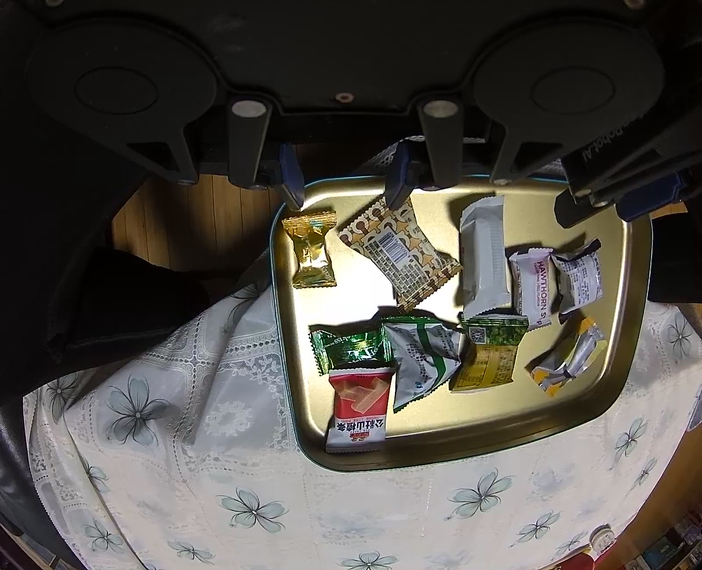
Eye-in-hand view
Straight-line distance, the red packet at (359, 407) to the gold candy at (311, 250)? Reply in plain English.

Around 4.7 inches.

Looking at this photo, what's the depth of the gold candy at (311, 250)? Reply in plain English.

About 8.1 inches from the camera.

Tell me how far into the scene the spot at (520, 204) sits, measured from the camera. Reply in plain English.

The camera is 8.3 inches from the spot at (520, 204).

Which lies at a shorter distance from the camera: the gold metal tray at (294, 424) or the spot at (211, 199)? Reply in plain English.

It looks like the gold metal tray at (294, 424) is nearer.

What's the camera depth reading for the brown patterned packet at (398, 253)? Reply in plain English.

I'd say 7.9 inches.

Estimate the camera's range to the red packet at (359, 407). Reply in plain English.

The red packet at (359, 407) sits about 8.9 inches away.

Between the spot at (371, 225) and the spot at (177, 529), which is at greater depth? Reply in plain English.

I'd go with the spot at (177, 529).

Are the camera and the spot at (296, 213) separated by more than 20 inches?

No.

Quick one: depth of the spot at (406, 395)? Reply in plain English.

That's 7.9 inches.

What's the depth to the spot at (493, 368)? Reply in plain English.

The depth is 8.3 inches.

